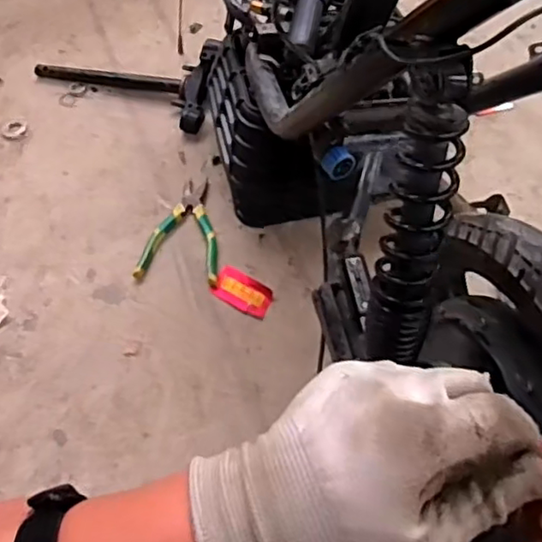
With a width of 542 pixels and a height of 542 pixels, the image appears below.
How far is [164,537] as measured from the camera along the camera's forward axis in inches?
10.85

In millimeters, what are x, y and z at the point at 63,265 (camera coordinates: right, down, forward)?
(-333, -10, 983)

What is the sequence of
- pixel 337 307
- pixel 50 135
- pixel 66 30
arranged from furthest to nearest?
pixel 66 30, pixel 50 135, pixel 337 307

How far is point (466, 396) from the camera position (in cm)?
27.3

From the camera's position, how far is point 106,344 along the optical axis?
909 millimetres

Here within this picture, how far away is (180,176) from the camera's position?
105.0 centimetres

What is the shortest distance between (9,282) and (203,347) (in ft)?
1.13

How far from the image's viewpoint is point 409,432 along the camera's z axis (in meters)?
0.26

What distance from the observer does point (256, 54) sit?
2.521 ft

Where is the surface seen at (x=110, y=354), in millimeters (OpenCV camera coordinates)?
(-231, 114, 902)

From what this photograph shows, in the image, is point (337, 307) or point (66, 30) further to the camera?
point (66, 30)

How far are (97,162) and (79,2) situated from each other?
50.5cm

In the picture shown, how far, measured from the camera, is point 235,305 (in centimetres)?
92.3

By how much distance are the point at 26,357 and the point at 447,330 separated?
0.60m

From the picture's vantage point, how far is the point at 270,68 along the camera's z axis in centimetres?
75.8

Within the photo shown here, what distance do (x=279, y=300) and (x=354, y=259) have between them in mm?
314

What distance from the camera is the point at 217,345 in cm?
88.9

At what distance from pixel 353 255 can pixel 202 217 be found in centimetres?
42.4

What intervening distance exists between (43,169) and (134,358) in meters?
0.42

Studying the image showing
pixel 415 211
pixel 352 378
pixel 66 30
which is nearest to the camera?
pixel 352 378

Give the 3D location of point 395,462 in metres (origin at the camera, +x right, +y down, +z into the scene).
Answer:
(0.047, 0.072, 0.259)

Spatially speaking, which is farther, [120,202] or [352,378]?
[120,202]

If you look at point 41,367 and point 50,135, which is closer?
point 41,367
